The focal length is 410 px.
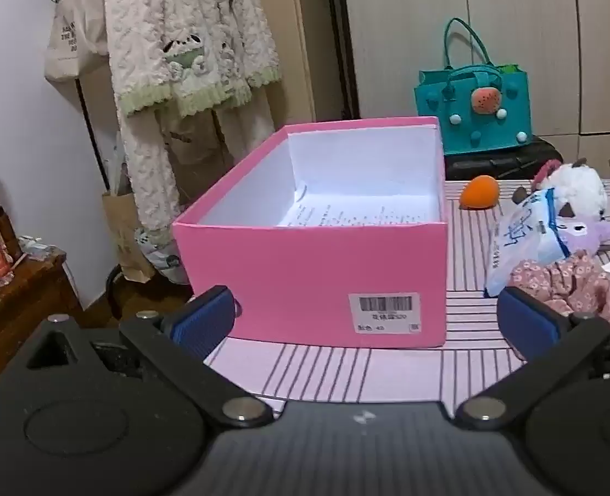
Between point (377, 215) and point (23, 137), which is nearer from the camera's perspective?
point (377, 215)

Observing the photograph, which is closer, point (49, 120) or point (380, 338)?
point (380, 338)

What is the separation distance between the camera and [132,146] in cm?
91.8

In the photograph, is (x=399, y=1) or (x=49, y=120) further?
(x=49, y=120)

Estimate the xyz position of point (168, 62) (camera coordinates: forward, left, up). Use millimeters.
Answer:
(884, 345, 432)

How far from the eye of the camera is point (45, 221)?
123.4 cm

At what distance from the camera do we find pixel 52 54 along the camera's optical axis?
1099 millimetres

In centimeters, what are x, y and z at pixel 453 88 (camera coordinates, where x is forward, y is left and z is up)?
(89.2, -35.5, 38.3)

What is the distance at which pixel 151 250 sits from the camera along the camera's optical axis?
4.271ft

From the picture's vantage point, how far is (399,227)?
0.25 metres

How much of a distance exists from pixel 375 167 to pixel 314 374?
31.7 cm

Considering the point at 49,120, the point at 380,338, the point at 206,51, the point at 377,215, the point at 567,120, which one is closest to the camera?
the point at 380,338

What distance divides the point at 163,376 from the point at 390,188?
0.49 metres

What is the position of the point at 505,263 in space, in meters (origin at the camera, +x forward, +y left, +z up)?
(0.336, -0.177, -0.017)

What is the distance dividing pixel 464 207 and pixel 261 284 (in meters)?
0.30

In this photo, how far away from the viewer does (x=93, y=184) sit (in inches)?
55.62

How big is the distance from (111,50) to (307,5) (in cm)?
70.4

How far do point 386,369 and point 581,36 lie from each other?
1.19 meters

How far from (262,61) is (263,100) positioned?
18.3 cm

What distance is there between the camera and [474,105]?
88.1 cm

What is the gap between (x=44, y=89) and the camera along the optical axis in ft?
3.76

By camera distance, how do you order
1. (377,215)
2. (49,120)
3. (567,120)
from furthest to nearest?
(49,120), (567,120), (377,215)

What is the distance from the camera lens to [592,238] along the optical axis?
0.32m
